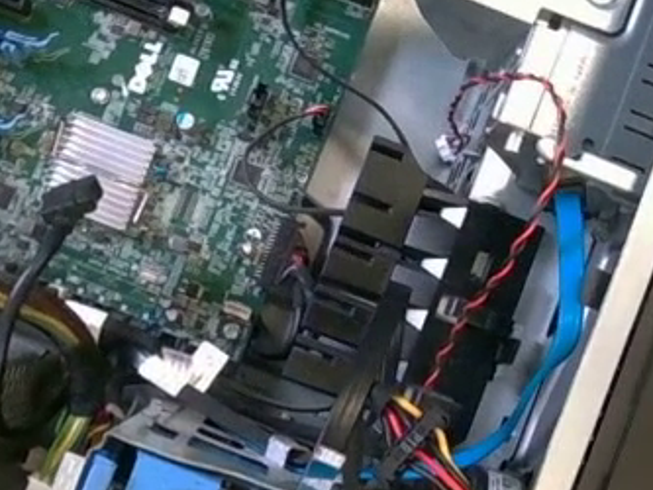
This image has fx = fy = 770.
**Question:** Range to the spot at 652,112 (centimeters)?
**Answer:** approx. 30.2 centimeters

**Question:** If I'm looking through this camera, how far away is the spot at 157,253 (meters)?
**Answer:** approx. 0.372 meters

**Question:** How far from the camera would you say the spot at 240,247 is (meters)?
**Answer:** approx. 0.374 meters

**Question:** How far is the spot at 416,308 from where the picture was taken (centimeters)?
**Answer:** approx. 29.3 centimeters

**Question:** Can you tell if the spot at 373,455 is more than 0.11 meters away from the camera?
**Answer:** yes

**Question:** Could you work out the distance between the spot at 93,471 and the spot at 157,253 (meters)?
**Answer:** approx. 0.164 meters

